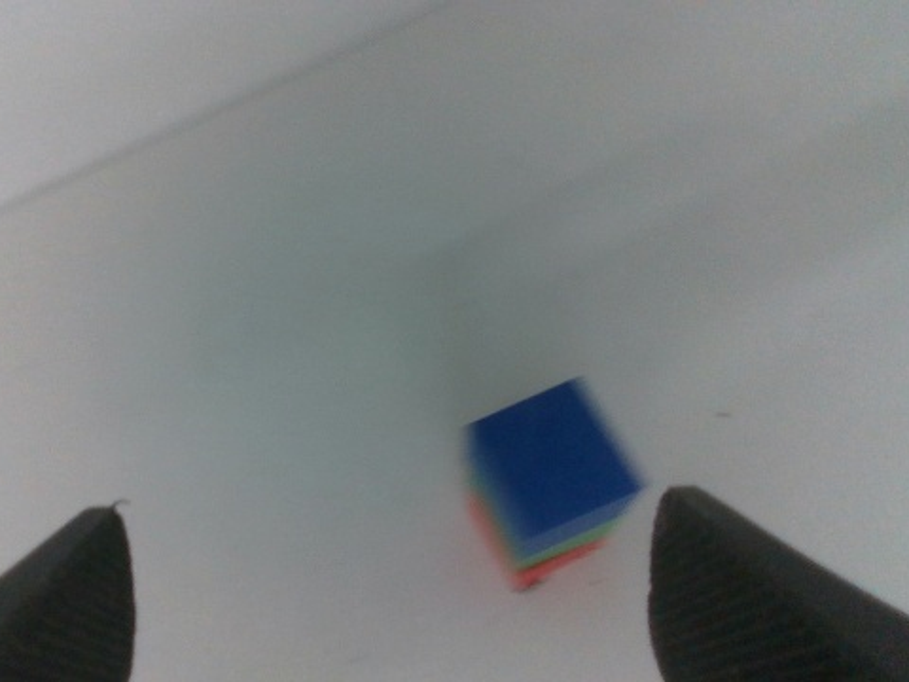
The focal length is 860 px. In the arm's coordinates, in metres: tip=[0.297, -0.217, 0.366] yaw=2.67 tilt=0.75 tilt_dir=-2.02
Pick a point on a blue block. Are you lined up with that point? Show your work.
Blue block: at (555, 474)
Going straight down, the gripper lands at: (401, 657)
Gap right in the image: about 0.062 m
Gap up in the image: about 0.057 m
Image right, in the arm's axes = (cos(yaw), sin(yaw)) = (cos(2.67), sin(2.67)) = (-0.891, 0.454)
Image up, in the arm's axes = (-sin(yaw), cos(yaw)) = (-0.454, -0.891)
Move = gap right * image right + gap up * image up = 0.062 * (-0.891, 0.454) + 0.057 * (-0.454, -0.891) = (-0.081, -0.023) m
Target = tip + move = (0.297, -0.217) + (-0.081, -0.023) = (0.216, -0.240) m
Length of the move = sqrt((-0.081)^2 + (-0.023)^2) = 0.084 m
Lined up (within 0.02 m)? 0.084 >= 0.02, so no
